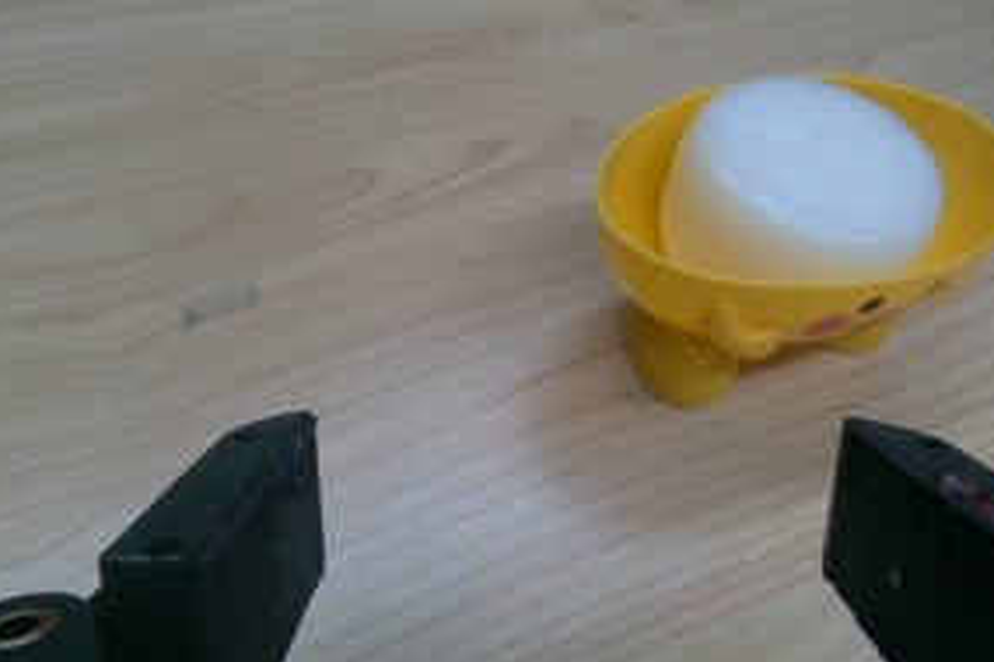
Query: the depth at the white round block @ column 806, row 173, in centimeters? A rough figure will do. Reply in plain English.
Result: The white round block @ column 806, row 173 appears at a camera distance of 18 cm.
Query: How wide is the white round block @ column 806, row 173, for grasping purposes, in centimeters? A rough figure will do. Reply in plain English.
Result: Edge to edge, the white round block @ column 806, row 173 spans 6 cm.
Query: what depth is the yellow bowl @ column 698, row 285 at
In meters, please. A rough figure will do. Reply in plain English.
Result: The distance between the lens and the yellow bowl @ column 698, row 285 is 0.17 m.
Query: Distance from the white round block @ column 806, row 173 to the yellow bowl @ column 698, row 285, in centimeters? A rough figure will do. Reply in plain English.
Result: The estimated distance from the white round block @ column 806, row 173 to the yellow bowl @ column 698, row 285 is 4 cm.
